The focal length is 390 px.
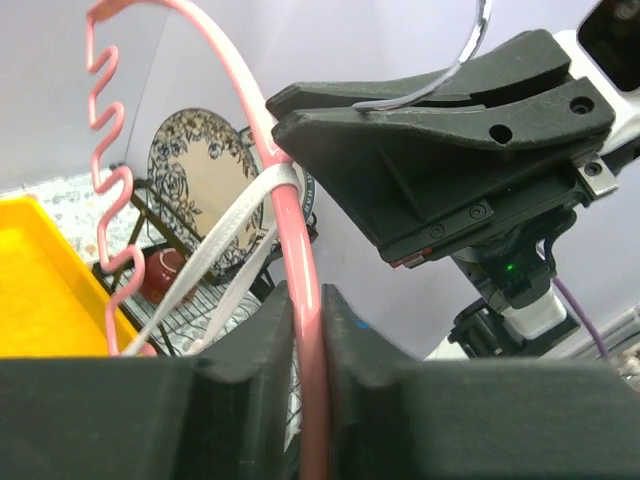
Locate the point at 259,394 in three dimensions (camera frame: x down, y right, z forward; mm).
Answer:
(20, -7, 53)

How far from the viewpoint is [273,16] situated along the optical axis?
0.705 metres

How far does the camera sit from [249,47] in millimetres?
747

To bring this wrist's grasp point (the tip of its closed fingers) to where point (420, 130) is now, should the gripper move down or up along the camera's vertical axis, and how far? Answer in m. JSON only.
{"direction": "up", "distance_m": 0.055}

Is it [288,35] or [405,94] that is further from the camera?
[288,35]

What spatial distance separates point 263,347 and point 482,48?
0.663m

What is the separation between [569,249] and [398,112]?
0.670 meters

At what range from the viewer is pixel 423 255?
0.175 meters

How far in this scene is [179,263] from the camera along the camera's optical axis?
716 mm

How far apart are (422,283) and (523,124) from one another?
2.188ft

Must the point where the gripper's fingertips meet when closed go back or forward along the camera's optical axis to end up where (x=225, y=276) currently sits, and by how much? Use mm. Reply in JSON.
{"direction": "forward", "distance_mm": 377}

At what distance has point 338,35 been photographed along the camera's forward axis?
2.205 ft

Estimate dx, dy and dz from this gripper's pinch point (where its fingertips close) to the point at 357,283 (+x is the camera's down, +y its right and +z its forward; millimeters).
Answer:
(67, 98, 692)

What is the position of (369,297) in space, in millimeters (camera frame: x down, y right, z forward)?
(115, 123, 843)

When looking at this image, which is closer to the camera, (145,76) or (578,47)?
(578,47)

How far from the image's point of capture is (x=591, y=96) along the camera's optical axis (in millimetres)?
142

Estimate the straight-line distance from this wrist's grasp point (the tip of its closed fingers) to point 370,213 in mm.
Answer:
44

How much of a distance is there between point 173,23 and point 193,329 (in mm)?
624

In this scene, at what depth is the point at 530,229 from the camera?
0.854ft

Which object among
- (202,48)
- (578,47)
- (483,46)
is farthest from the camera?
(202,48)

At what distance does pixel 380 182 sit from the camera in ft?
0.505

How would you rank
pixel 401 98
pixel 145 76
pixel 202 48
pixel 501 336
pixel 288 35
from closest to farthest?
pixel 401 98 < pixel 501 336 < pixel 288 35 < pixel 202 48 < pixel 145 76

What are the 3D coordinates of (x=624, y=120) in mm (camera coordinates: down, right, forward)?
(-51, 129, 160)

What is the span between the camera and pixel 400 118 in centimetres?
12.5

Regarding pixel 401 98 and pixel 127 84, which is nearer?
pixel 401 98

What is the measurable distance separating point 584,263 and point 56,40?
3.187ft
